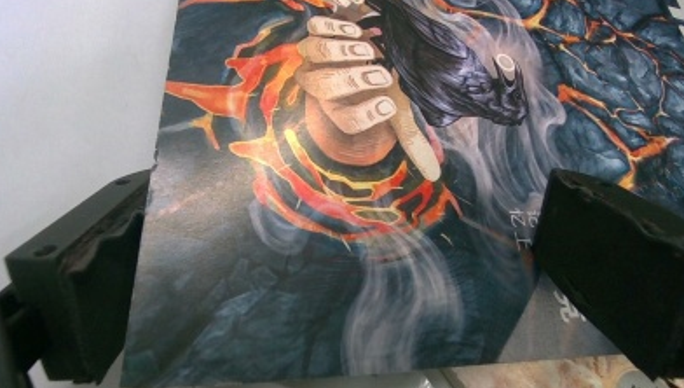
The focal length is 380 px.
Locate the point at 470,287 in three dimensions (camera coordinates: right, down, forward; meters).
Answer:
(0.030, 0.022, 0.089)

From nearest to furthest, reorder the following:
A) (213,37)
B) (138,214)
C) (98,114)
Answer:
(138,214) → (213,37) → (98,114)

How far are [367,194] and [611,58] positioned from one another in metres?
0.109

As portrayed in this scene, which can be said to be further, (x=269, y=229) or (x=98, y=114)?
(x=98, y=114)

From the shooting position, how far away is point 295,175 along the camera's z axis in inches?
3.38

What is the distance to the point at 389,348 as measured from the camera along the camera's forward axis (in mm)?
80

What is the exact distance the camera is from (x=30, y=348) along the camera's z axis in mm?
58

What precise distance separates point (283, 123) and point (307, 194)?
19 millimetres

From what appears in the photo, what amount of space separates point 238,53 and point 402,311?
7.3cm

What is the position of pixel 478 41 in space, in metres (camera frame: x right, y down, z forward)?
(0.042, -0.047, 0.115)

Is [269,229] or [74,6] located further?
[74,6]

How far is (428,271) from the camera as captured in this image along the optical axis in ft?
0.286

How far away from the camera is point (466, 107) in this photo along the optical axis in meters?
0.105

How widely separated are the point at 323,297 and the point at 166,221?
1.41 inches

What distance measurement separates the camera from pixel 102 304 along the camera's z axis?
6.5 centimetres

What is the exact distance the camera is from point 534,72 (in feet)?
0.388

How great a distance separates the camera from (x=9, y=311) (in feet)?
0.189

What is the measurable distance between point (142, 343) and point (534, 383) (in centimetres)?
9.8

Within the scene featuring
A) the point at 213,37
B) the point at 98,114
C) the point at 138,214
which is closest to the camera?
the point at 138,214

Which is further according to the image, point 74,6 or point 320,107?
point 74,6

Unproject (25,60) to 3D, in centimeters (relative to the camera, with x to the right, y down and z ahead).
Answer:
(-10.9, -4.6, 12.5)

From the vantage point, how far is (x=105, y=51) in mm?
135

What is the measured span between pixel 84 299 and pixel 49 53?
0.113 m
